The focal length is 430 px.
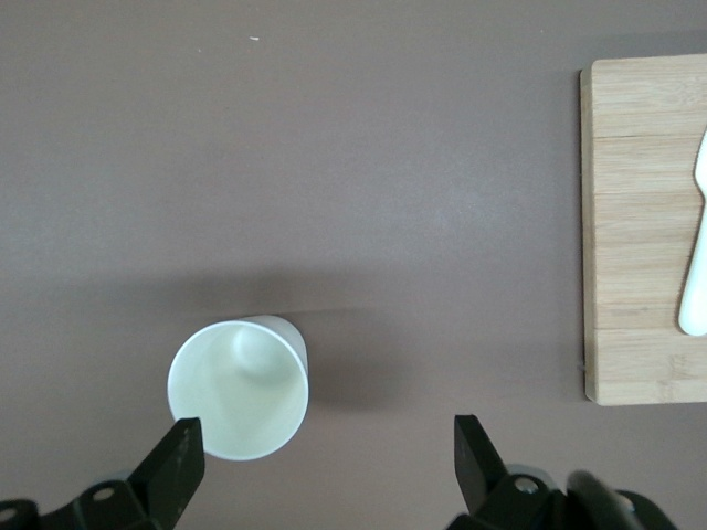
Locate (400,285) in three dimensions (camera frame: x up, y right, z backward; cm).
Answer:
(-1.3, 3.2, -30.6)

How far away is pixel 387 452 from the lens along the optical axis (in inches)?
12.30

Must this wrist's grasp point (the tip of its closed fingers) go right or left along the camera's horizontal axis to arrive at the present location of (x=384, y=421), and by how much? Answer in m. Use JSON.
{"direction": "right", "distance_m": 0.032}

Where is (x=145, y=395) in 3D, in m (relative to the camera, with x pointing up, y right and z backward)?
(-0.094, -0.154, -0.310)

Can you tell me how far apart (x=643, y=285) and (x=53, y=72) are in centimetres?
43.7

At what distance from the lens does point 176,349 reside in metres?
0.308

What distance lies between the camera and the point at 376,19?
296 millimetres

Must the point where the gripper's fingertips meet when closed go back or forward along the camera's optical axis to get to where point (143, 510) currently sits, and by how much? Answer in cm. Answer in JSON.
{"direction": "back", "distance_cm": 6.4}

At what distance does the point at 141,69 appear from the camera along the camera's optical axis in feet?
0.976

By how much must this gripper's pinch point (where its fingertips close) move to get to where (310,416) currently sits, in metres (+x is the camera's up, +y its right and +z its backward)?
(-0.050, -0.022, -0.147)

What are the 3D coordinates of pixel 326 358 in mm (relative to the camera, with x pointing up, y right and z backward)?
(-66, -21, -309)

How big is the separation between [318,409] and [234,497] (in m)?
0.092

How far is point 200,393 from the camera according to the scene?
9.85 inches

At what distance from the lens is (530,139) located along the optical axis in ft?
0.988

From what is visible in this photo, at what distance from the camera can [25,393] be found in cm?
30.9

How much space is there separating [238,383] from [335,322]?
7.9cm

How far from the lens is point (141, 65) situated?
29.7cm

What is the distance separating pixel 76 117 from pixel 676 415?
1.588 ft

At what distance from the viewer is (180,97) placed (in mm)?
299

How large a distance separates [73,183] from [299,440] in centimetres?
24.6

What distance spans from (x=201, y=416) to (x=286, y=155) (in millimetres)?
179

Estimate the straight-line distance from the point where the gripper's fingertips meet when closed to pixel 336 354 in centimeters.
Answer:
14.5
